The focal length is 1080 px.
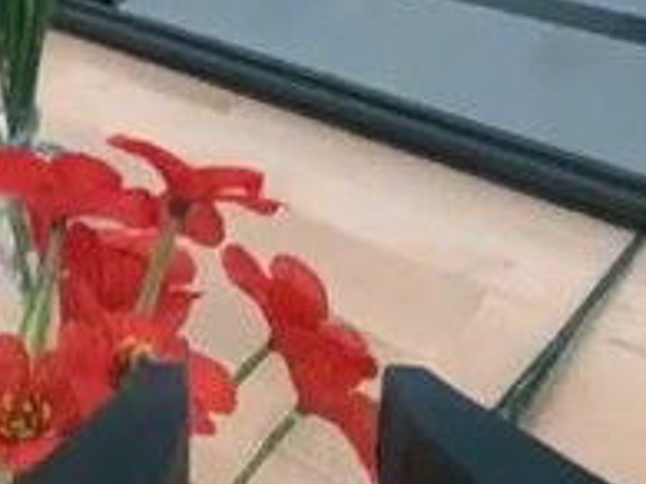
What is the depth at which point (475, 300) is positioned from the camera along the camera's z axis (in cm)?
51.9

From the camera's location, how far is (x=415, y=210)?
1.855 feet

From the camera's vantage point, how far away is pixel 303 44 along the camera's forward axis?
2.112 metres

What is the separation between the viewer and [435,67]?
1.999 metres

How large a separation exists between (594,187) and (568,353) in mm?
92

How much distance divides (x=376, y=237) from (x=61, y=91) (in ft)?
0.844

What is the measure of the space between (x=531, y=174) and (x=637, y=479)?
0.168 metres

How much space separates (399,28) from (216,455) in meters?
1.710

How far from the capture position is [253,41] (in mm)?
2148

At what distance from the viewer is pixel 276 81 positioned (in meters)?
0.637

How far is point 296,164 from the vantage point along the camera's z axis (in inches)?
23.76

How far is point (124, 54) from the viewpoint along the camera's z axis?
0.706 m

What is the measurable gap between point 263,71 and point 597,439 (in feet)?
0.983

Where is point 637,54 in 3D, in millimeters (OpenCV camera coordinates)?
(542, -329, 1941)

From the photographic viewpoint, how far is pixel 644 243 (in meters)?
0.526

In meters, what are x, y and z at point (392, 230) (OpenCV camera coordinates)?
(0.034, -0.006, 0.559)

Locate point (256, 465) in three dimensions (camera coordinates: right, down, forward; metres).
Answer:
(-0.030, 0.097, 0.468)

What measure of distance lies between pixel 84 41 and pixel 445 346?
363 millimetres
